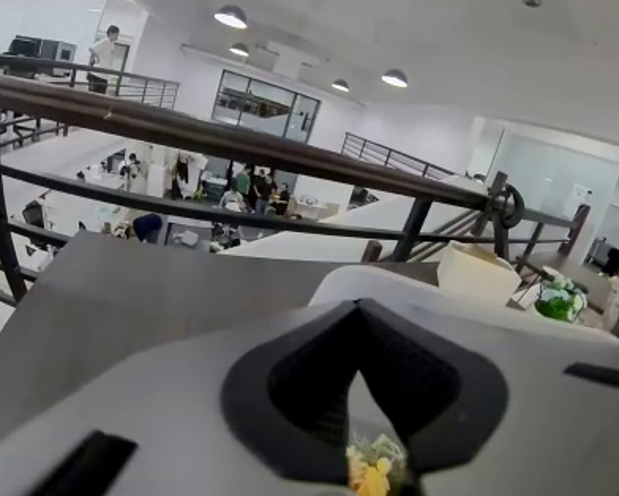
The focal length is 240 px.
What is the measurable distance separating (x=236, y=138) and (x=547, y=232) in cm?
416.1

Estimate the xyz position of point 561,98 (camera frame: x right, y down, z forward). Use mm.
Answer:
(3248, -1716, 1628)

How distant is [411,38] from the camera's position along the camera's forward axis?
2.81m

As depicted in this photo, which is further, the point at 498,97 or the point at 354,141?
the point at 354,141

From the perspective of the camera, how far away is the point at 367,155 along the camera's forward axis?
522.2cm

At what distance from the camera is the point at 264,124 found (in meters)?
5.47

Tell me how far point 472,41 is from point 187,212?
14.701ft

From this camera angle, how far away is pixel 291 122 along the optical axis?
5.51 m

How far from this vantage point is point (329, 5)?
256.4cm

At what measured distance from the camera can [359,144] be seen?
5.35 meters

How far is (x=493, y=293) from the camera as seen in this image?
1.754ft

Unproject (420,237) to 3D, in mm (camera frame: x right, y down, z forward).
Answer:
(429, -27, 870)

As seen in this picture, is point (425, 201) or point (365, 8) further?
point (365, 8)

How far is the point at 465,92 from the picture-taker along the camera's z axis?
282.8cm

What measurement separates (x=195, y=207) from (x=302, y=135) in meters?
5.78

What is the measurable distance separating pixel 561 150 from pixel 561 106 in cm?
192.8

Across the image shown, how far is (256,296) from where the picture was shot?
1.549 ft

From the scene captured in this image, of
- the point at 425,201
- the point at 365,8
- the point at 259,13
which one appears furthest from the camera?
the point at 259,13

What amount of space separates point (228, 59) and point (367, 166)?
239.97 inches

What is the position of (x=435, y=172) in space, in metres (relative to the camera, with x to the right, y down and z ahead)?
(2.469, -1.400, 4.105)

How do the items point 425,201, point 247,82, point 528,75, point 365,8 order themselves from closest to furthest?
point 425,201, point 528,75, point 365,8, point 247,82

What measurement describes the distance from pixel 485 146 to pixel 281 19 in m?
4.93
